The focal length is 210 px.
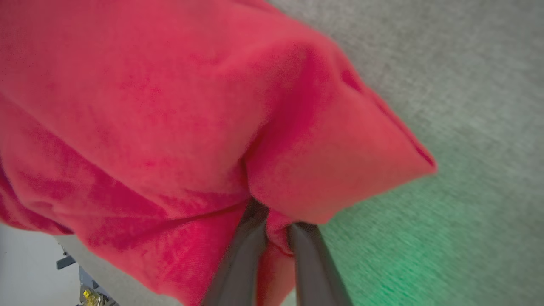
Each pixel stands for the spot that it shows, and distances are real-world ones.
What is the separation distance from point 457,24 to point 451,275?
8.4 centimetres

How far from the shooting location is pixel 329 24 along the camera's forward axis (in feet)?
0.23

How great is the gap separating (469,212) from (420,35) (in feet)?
0.20

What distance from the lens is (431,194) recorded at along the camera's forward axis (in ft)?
0.23

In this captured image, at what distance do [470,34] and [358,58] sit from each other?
3.3cm

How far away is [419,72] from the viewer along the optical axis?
6.6 cm

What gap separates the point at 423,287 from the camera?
0.243 feet

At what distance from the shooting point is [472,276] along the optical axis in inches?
2.72

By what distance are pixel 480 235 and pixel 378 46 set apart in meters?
0.07

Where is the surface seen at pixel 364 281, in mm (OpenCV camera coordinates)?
(36, 50, 80)

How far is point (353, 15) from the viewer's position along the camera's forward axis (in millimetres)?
68

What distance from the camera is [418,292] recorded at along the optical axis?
0.07 metres

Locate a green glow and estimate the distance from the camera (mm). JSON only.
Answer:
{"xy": [417, 254], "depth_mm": 73}

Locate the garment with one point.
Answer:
(169, 106)

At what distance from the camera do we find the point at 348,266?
0.08m

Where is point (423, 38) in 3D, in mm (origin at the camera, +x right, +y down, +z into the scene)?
(48, -36, 64)
